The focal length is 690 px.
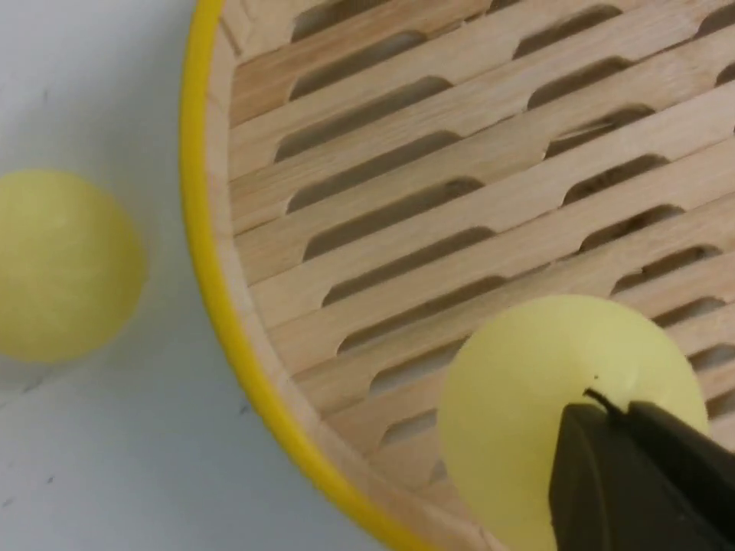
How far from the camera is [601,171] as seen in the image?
0.20 metres

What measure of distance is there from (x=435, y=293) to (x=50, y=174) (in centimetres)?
11.6

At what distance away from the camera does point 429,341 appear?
19.4 centimetres

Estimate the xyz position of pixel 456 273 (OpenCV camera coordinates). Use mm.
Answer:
(25, -1, 194)

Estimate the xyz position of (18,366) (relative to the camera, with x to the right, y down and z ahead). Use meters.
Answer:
(-0.114, 0.030, 0.222)

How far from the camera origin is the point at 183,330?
0.22 meters

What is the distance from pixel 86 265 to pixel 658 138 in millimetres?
163

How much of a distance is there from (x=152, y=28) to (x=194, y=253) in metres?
0.10

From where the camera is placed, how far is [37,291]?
18.7 cm

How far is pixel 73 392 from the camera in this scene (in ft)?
0.73

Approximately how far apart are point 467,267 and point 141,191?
0.354 feet

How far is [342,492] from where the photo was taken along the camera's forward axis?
0.16 meters

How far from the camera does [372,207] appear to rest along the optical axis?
0.630 ft

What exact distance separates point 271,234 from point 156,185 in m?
0.05

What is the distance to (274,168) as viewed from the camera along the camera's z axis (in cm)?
19.3

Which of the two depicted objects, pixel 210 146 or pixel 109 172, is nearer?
pixel 210 146

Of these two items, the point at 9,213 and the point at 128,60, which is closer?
the point at 9,213

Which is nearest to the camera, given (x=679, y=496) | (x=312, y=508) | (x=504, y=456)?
(x=679, y=496)

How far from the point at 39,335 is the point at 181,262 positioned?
0.05m

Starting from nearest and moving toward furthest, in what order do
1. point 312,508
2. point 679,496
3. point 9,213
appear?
point 679,496 → point 9,213 → point 312,508

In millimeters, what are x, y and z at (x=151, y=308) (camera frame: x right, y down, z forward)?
(-70, 11, 222)

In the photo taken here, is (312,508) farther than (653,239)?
Yes

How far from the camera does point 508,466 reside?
0.12m
